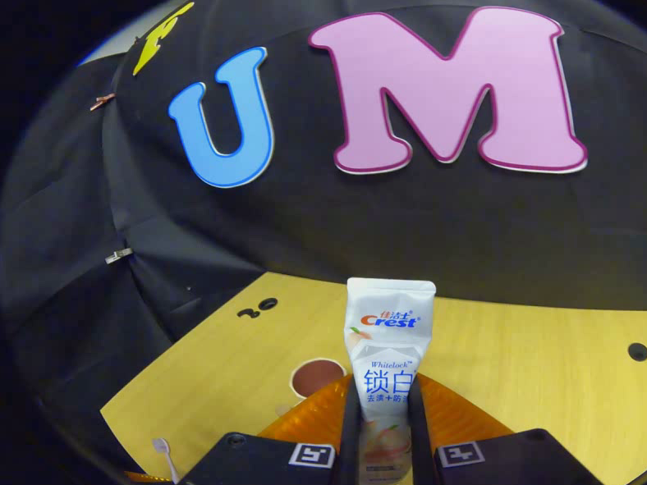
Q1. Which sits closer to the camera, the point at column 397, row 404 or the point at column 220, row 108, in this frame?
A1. the point at column 397, row 404

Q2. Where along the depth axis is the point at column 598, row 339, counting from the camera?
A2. approximately 24.4 cm

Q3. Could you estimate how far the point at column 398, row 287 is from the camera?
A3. approximately 12.1 cm

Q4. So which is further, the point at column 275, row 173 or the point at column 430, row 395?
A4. the point at column 275, row 173

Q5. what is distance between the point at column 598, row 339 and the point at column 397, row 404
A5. approximately 47.9 cm

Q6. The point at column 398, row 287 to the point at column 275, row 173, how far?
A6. approximately 41.4 cm

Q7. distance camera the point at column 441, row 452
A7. approximately 4.9 cm

